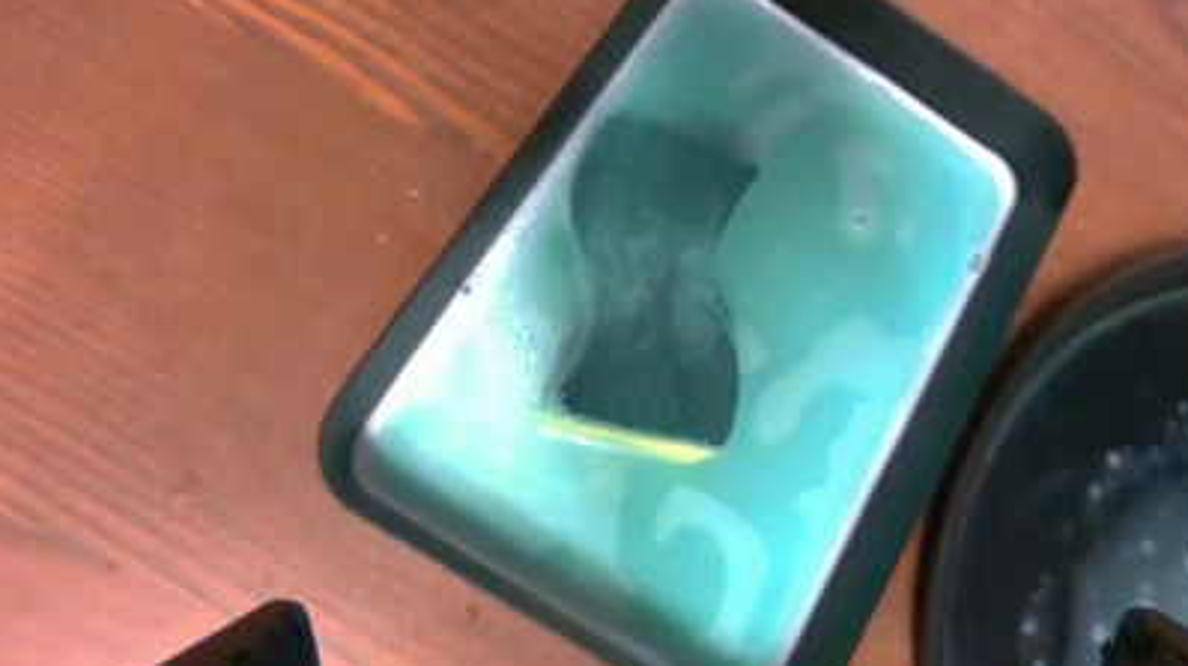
Left or right: which way does the rectangular teal dish at (885, 168) travel to reach the dark green sponge at (652, 282) in this shot?
left

Based on the image, is the rectangular teal dish at (885, 168) less than 30 centimetres across?
yes

Moving the dark green sponge at (652, 282) toward the rectangular teal dish at (885, 168): up or down, as seen in the picture?
up

